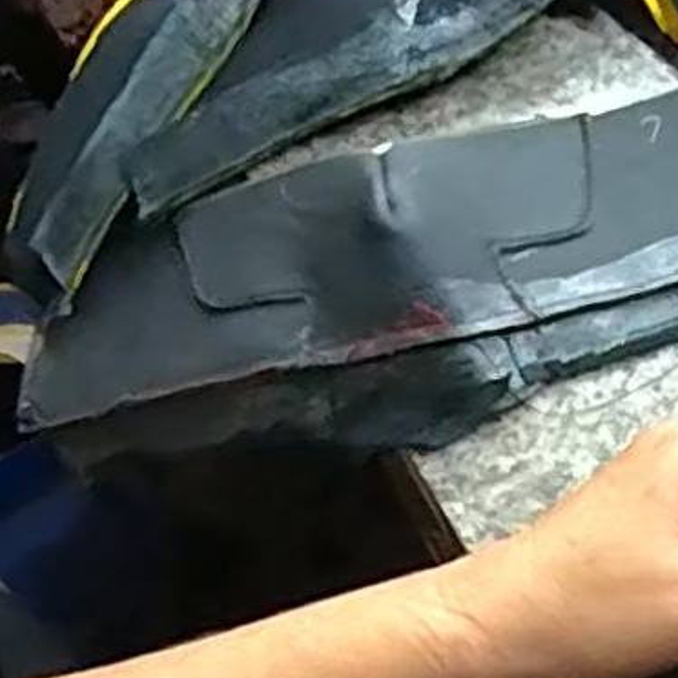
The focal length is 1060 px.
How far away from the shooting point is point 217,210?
1.368 ft

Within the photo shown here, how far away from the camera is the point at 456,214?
37.7 centimetres

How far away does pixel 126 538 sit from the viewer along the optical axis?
544 mm

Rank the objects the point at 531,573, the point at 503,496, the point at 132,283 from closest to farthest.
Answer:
the point at 531,573 < the point at 503,496 < the point at 132,283

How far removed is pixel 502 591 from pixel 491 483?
0.246 feet

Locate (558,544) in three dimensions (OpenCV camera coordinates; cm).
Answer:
(5.8, 5.4, 27.3)

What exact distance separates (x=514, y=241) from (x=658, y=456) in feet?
0.42

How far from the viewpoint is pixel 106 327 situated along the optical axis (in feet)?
1.39

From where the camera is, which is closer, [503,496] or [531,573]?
[531,573]

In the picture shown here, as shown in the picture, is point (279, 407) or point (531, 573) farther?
point (279, 407)

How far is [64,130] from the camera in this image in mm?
454

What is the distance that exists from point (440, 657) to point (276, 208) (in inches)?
7.49

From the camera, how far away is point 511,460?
35.1 cm

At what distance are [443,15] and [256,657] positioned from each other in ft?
0.86

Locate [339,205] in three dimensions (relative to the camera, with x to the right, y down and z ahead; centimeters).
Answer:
(0.1, -4.7, 38.4)

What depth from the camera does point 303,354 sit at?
0.37 meters

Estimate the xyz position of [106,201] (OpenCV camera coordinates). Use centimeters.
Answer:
(-8.7, -5.2, 42.9)

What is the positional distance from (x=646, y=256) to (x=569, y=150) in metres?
0.05

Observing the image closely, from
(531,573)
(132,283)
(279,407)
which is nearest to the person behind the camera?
(531,573)

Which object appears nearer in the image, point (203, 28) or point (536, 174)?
point (536, 174)

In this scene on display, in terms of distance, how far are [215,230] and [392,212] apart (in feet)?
0.26

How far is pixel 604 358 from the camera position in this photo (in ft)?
1.20

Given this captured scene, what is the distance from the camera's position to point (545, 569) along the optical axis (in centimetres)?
27.1
